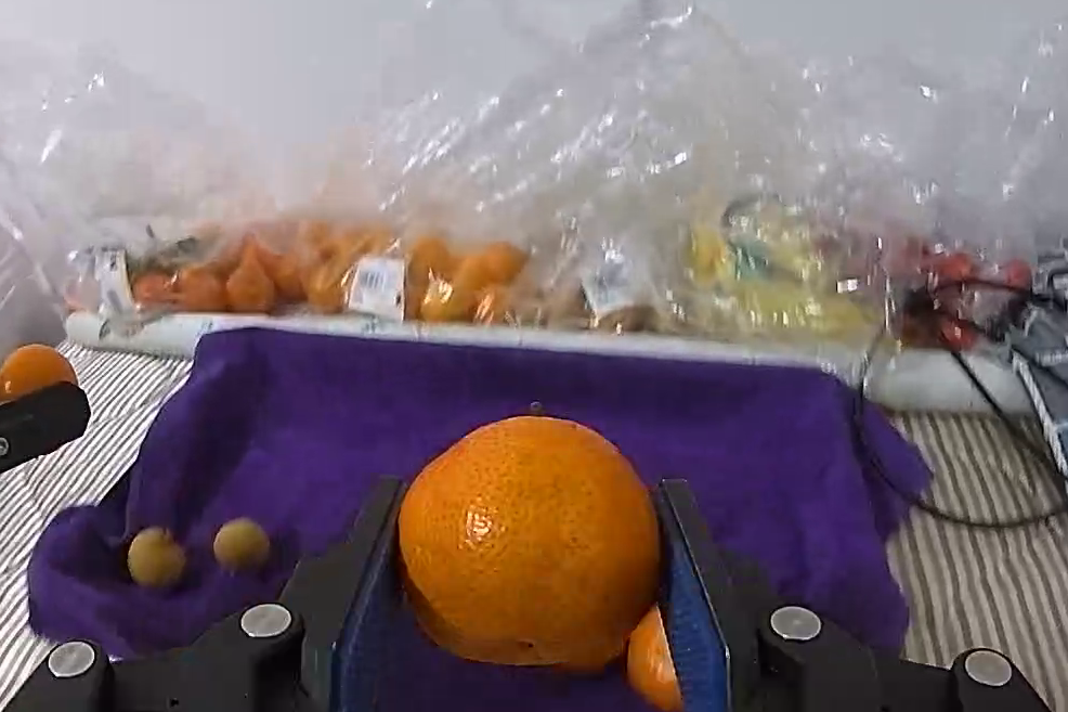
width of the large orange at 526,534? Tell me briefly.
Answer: To grasp the large orange at 526,534, the gripper must open about 41 millimeters.
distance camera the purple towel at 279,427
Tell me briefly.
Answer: From the viewpoint of this photo, the purple towel at 279,427 is 354 millimeters away.
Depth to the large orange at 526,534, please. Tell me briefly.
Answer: From the viewpoint of this photo, the large orange at 526,534 is 94 millimeters away.
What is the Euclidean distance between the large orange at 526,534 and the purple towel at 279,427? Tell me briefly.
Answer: The distance from the large orange at 526,534 to the purple towel at 279,427 is 298 millimeters.
